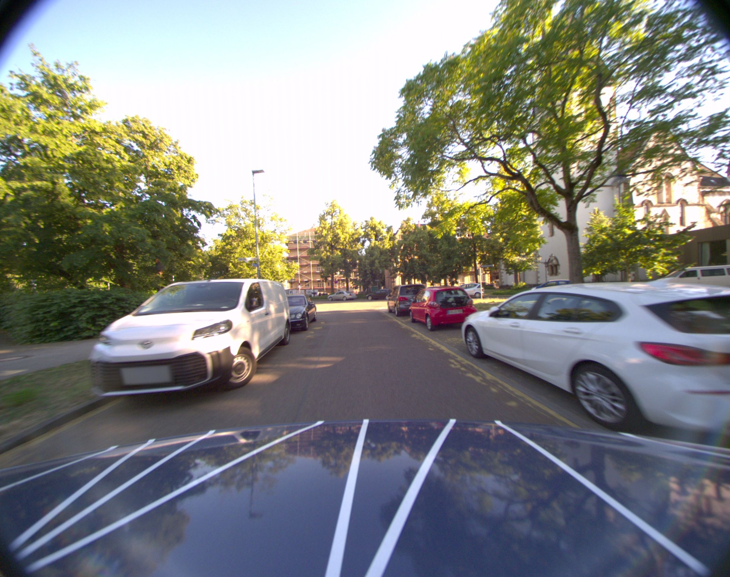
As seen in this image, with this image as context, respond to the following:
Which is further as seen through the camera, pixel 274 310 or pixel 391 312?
pixel 391 312

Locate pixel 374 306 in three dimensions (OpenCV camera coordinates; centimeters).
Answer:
(73, 140, 2370)

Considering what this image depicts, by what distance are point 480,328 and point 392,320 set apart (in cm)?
818

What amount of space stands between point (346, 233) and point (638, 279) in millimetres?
38447

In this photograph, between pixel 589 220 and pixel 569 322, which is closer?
pixel 569 322

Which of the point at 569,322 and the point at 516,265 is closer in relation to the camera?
the point at 569,322

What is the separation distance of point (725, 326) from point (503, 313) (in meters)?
2.24

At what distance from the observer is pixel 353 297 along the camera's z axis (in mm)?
36165

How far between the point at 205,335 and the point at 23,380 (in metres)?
5.33

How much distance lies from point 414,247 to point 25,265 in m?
35.4

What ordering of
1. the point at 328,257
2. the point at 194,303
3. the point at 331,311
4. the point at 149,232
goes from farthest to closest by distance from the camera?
1. the point at 328,257
2. the point at 331,311
3. the point at 149,232
4. the point at 194,303

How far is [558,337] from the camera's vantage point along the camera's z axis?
3148 mm

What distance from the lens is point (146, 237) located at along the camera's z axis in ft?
36.3

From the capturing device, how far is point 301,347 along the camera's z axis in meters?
7.60

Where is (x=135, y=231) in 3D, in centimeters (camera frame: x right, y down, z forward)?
(-981, -256, 1092)

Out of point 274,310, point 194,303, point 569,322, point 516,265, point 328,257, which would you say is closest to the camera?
point 569,322

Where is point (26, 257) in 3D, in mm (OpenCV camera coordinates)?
(-16133, -1585, 12162)

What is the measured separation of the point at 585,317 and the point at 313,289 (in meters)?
54.2

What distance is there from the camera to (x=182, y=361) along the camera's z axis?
3.37 m

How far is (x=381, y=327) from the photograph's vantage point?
11.0m

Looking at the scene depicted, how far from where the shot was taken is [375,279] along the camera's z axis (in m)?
39.3

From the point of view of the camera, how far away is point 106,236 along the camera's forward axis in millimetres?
12096

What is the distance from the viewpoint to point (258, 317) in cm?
526
